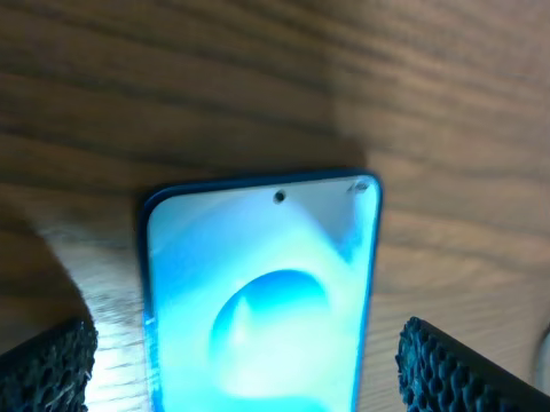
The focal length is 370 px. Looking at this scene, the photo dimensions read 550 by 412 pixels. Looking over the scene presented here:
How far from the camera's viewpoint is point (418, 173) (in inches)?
5.56

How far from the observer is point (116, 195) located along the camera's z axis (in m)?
0.089

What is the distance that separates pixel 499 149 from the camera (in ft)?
0.533

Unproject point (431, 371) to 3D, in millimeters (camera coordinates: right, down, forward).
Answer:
(34, 36, 82)

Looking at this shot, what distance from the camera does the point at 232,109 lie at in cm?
9.8

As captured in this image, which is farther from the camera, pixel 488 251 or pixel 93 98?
pixel 488 251

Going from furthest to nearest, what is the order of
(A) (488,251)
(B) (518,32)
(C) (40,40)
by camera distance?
1. (A) (488,251)
2. (B) (518,32)
3. (C) (40,40)

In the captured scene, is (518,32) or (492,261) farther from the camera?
(492,261)

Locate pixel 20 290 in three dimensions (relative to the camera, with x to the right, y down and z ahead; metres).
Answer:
(-0.060, 0.020, 0.083)

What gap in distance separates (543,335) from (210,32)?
0.263 meters

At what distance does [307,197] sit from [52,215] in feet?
0.216

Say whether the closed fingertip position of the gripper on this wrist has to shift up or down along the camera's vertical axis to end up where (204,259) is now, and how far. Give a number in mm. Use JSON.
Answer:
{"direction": "up", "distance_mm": 20}

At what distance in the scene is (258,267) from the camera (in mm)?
106

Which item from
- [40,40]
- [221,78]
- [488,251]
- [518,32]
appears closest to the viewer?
[40,40]

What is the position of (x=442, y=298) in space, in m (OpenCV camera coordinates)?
(0.075, 0.041, 0.172)

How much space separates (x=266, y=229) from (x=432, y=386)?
0.175 feet

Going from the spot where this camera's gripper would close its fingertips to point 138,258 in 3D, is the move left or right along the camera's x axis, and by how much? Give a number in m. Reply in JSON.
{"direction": "left", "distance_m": 0.028}

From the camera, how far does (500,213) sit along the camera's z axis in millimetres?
177

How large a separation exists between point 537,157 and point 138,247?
0.594 ft

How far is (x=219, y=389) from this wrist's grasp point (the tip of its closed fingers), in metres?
0.029

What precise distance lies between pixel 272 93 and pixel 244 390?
91 millimetres

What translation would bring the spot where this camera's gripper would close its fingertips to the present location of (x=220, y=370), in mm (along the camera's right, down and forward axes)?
(-8, 15, 15)

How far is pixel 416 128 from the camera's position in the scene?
13.5 centimetres

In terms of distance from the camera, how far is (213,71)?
0.305 ft

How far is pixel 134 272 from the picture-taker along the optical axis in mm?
96

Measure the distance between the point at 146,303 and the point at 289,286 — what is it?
0.042 meters

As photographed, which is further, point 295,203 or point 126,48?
point 295,203
